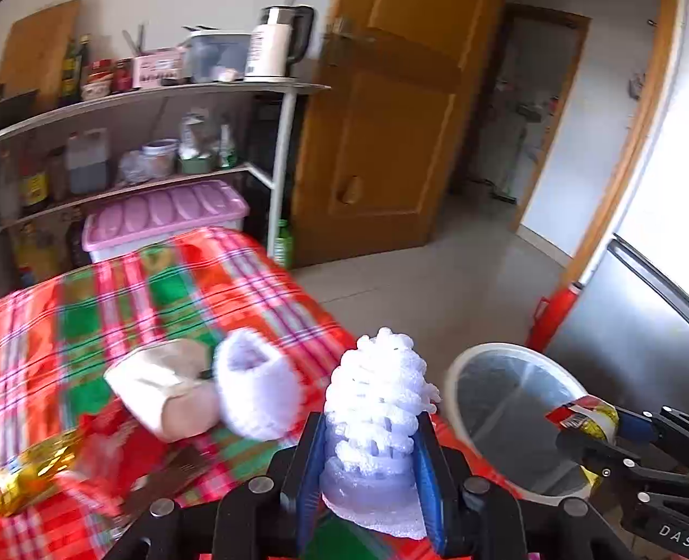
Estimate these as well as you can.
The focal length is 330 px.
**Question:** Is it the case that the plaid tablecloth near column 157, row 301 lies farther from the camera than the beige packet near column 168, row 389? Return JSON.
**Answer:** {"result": true}

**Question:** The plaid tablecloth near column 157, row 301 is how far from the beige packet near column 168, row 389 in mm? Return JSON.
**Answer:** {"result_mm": 165}

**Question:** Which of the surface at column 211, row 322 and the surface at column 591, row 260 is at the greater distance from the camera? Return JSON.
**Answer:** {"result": "surface at column 591, row 260"}

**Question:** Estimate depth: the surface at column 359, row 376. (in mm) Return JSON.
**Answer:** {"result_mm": 107}

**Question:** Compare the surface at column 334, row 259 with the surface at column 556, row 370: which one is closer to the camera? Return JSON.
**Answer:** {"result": "surface at column 556, row 370"}

